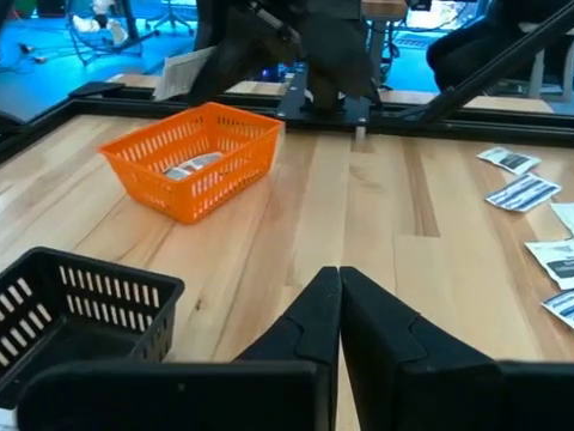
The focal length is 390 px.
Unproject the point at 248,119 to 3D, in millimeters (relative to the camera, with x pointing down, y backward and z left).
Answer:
(-111, -450, 44)

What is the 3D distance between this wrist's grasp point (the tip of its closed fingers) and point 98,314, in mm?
223

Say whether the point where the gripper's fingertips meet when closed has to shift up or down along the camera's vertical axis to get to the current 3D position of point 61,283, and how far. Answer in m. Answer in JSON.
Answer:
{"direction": "down", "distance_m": 0.026}

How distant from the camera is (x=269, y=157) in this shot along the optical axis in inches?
17.15

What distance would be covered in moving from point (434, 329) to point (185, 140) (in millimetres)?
432

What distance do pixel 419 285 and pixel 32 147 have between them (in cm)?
49.7

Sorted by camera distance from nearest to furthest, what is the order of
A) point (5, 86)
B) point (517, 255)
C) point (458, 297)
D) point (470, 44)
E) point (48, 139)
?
point (458, 297) < point (517, 255) < point (48, 139) < point (470, 44) < point (5, 86)

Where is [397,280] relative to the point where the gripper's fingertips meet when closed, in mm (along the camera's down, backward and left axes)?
(33, -203, -75)

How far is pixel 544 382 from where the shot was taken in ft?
0.111

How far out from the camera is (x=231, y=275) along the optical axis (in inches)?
12.59

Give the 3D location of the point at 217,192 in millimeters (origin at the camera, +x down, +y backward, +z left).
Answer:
(-23, -381, 68)

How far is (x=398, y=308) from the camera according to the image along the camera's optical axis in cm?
7.7

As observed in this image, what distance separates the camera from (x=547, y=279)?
0.310m

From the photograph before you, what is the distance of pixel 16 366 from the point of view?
25.0cm

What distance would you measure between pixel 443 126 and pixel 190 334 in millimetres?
426

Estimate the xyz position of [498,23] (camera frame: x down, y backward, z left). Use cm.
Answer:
(-92.5, -180.9, -101.7)

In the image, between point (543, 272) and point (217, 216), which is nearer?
point (543, 272)

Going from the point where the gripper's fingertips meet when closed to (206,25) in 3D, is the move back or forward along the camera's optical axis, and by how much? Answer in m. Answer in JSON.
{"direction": "forward", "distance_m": 0.153}

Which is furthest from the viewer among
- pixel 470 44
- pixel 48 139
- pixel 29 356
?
pixel 470 44

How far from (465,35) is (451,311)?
2099 mm

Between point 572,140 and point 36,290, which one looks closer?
point 36,290

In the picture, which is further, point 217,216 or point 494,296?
point 217,216

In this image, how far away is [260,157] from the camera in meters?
0.419

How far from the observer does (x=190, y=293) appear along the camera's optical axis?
0.304 m

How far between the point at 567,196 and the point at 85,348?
18.89 inches

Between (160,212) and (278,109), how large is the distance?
0.249 metres

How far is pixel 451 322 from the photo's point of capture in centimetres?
27.7
